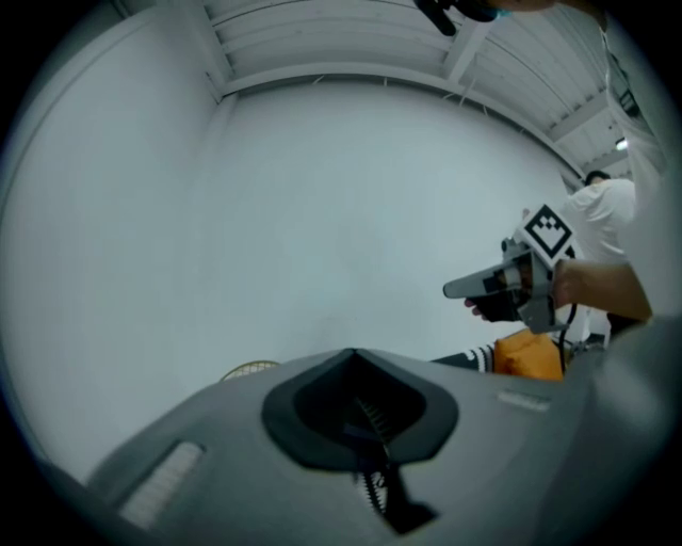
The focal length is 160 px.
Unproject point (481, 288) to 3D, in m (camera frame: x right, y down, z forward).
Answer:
(0.191, 0.023, 0.185)

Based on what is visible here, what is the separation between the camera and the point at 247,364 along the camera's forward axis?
0.718m

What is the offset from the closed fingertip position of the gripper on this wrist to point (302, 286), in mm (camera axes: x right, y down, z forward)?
(-223, 21, 689)

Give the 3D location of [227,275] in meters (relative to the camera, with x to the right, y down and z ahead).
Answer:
(-0.647, 0.022, 0.775)

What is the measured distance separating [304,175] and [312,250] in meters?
0.473

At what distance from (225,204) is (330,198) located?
65.5 centimetres

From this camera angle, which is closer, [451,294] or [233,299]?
[451,294]

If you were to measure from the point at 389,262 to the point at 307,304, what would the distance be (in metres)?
0.476

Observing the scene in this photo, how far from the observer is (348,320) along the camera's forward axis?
0.792 m

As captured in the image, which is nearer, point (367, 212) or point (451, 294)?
point (451, 294)

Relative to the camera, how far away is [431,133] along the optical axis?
3.122 ft

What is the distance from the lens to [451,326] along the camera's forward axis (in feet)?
2.636

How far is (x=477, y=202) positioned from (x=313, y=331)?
138.0cm

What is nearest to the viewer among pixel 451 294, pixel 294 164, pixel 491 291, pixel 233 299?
pixel 491 291

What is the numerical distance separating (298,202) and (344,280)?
51.0 cm

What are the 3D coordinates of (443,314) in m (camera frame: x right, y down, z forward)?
(0.563, 0.240, 0.813)

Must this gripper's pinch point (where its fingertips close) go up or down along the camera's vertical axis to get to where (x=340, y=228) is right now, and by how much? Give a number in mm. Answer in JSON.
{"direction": "up", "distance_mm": 283}

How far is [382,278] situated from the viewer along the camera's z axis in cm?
81.9

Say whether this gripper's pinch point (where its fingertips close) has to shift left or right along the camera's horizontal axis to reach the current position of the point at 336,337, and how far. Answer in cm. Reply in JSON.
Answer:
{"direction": "left", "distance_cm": 5.0}

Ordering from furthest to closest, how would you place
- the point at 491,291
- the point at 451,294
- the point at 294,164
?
1. the point at 294,164
2. the point at 451,294
3. the point at 491,291

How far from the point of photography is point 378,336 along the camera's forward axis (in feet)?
2.585

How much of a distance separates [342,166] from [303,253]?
58.5 cm

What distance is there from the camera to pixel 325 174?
2.854 ft

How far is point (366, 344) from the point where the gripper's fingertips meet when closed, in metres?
0.751

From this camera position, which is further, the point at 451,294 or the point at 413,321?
the point at 413,321

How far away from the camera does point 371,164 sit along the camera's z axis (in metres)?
0.890

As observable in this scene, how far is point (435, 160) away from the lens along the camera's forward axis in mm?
920
